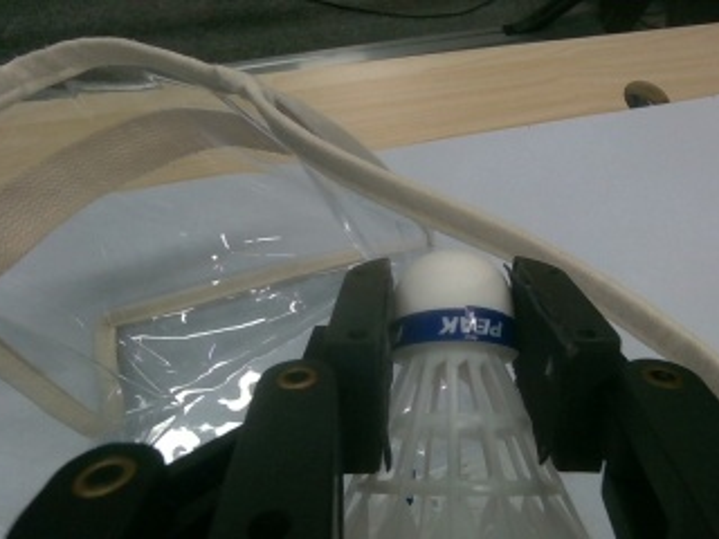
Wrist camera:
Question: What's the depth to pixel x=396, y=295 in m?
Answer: about 0.11 m

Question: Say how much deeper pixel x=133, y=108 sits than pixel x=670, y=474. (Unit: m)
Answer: about 0.32 m

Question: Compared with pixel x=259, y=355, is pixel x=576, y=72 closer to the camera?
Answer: no

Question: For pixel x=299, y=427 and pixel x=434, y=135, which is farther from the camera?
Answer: pixel x=434, y=135

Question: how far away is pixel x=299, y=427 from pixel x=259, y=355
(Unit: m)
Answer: about 0.24 m

